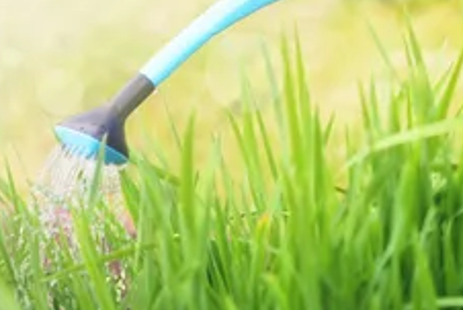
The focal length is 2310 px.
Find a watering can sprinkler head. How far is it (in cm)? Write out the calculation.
Position in the image: (105, 126)
Endpoints: (72, 152), (152, 83)
Apparent span = √((152 - 72)² + (152 - 83)²) = 106 px
Actual span ≈ 11.1 cm
Distance = focal length · actual span / apparent span = 2310 · 11.1 / 106 = 241.9 cm
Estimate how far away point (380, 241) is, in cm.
192.6
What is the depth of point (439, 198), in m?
1.96
